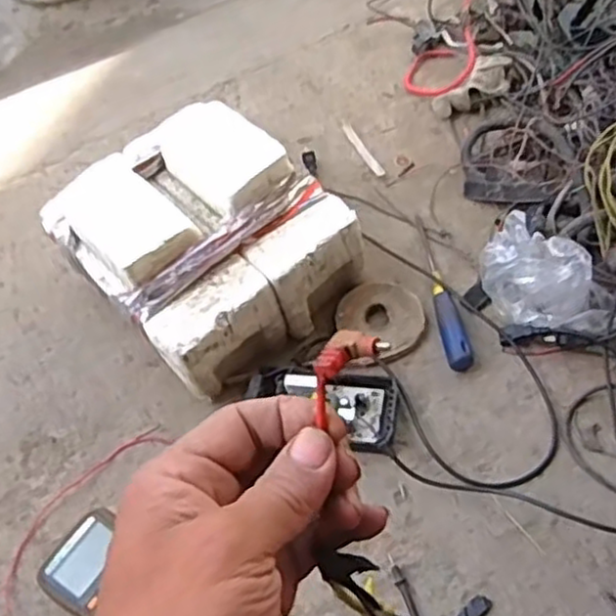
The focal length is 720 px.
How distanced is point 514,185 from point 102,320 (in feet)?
1.809

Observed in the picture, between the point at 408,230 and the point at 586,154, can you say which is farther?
the point at 408,230

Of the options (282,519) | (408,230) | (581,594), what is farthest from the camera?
(408,230)

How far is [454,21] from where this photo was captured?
1102 millimetres

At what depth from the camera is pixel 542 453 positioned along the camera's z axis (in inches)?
29.67

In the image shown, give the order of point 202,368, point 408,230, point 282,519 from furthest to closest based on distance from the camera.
point 408,230, point 202,368, point 282,519

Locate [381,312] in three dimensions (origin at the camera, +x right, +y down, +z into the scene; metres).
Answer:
(0.094, 0.004, 0.869)

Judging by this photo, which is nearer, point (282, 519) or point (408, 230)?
point (282, 519)

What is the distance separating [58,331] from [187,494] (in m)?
0.722

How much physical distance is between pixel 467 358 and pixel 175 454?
22.81 inches

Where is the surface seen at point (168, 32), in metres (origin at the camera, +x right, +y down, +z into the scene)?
(-0.234, -0.478, 1.259)

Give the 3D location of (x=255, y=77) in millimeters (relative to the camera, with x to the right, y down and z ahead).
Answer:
(-76, -363, 1130)

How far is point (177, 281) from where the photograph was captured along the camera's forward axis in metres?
0.764

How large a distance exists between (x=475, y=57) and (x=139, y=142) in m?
0.509

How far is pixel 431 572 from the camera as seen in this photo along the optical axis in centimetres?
71.0

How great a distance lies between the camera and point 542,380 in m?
0.796

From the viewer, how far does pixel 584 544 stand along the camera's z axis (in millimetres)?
701

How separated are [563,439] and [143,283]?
0.476 m

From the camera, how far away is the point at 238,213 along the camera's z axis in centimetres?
78.7

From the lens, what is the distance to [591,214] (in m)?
0.822

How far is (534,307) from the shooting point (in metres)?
0.814

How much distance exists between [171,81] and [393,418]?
68.5cm

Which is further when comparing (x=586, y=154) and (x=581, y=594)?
(x=586, y=154)
